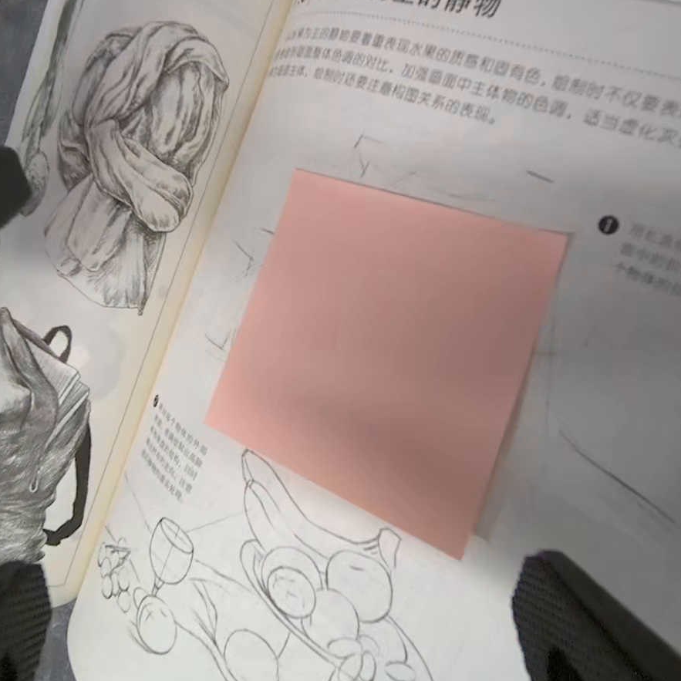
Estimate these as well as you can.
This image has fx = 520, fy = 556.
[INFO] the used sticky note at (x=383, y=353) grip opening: 8.7 centimetres
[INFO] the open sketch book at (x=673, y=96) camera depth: 12.2 centimetres
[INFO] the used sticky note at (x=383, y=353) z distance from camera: 15.3 centimetres
